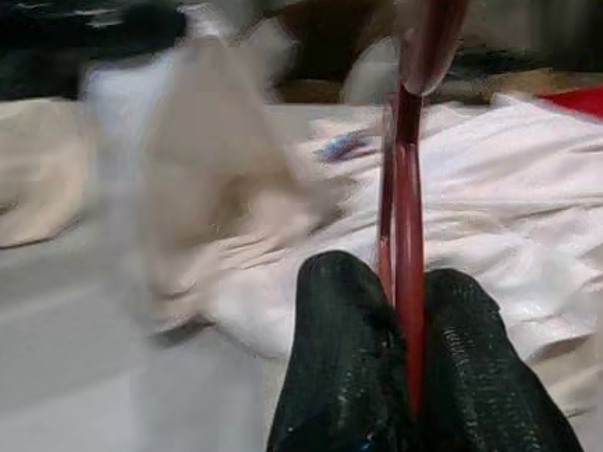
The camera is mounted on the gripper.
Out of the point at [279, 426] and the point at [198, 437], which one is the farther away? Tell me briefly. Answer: The point at [198, 437] is more distant.
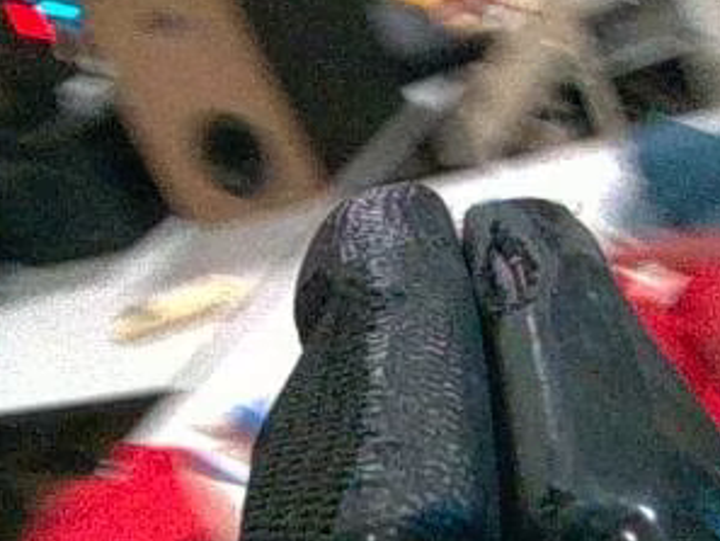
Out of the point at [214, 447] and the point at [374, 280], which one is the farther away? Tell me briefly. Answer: The point at [214, 447] is more distant.
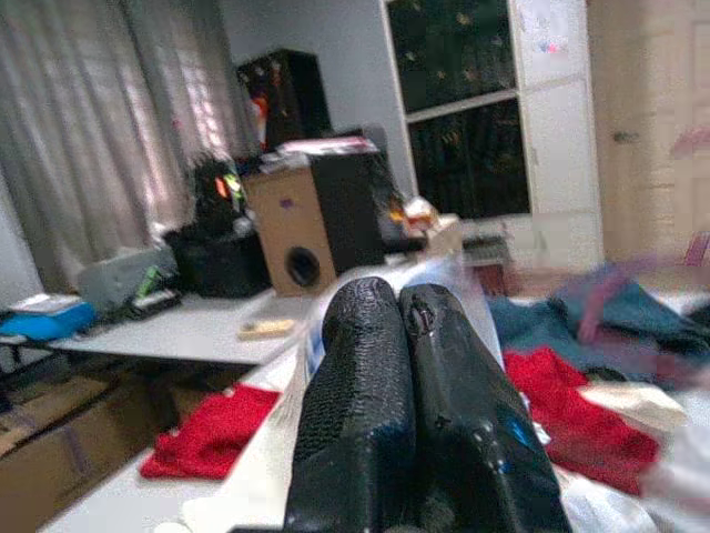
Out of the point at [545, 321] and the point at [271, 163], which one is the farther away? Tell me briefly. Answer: The point at [271, 163] is more distant.
